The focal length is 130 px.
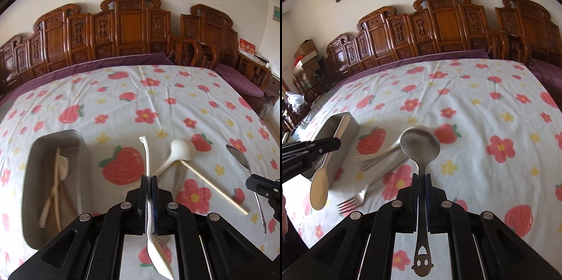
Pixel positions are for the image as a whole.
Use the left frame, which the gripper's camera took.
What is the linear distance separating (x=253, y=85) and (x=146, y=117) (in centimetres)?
113.2

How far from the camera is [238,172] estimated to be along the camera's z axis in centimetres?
22.0

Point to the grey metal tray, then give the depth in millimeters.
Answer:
(85, 155), 216 millimeters

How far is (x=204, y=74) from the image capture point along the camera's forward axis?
20.31 inches

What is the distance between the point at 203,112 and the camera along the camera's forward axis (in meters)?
0.334

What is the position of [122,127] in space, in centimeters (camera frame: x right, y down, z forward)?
(-3.9, -2.9, 29.8)

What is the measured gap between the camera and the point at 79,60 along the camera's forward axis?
96.3 centimetres

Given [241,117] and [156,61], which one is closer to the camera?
[241,117]

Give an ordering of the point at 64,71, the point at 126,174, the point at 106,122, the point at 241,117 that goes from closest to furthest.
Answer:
the point at 126,174 → the point at 106,122 → the point at 241,117 → the point at 64,71

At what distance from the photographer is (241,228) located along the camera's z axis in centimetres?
14.7

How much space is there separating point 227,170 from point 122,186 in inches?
8.26

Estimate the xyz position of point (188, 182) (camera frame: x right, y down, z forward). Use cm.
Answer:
(8.5, 7.5, 21.5)

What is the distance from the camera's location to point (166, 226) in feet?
0.201

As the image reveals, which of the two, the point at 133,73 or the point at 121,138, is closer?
the point at 121,138

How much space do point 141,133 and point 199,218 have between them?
0.230 m

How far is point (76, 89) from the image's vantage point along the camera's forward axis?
41.8cm

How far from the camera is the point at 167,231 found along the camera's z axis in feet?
0.199

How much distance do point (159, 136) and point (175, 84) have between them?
0.257 m

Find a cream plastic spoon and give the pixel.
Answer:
[147, 159]
